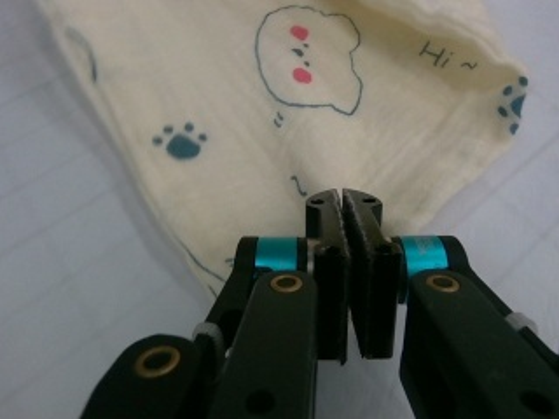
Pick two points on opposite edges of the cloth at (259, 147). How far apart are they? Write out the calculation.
Actual span ≈ 13.3 cm
Edges: (117, 147), (507, 147)
Apparent span = 507 - 117 = 390 px
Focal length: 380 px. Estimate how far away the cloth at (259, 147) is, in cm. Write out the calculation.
Distance from the camera = focal length · actual span / apparent span = 380 · 13.3 / 390 = 13.0 cm
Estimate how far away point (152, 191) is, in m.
0.120
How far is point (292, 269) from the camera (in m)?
0.079
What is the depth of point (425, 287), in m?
0.068
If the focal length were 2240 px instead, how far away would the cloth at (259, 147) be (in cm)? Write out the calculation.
Distance from the camera = focal length · actual span / apparent span = 2240 · 13.3 / 390 = 76.4 cm
